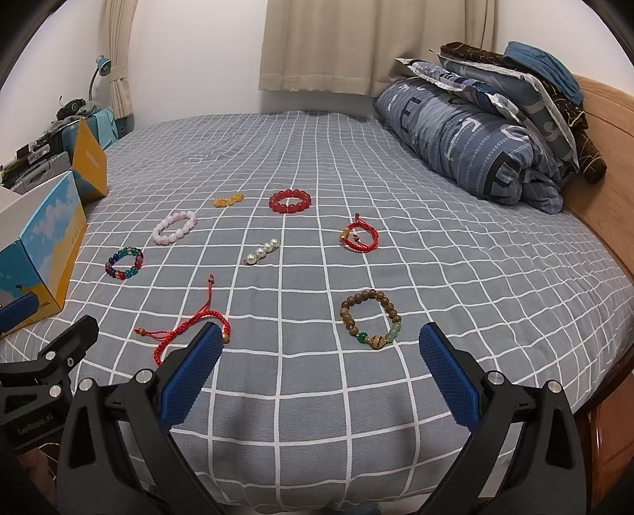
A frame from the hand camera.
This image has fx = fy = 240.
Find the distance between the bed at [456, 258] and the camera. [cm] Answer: around 30.3 cm
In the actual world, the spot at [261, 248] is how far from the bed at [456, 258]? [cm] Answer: around 25.8 cm
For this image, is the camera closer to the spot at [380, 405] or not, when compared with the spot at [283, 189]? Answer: yes
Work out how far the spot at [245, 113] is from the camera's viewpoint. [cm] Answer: around 107.6 cm
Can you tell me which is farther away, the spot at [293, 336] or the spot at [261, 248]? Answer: the spot at [261, 248]
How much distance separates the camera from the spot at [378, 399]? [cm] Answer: around 15.4 cm
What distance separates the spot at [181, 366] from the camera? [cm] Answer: around 7.1 cm
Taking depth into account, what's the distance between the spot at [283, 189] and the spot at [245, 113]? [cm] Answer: around 95.6 cm
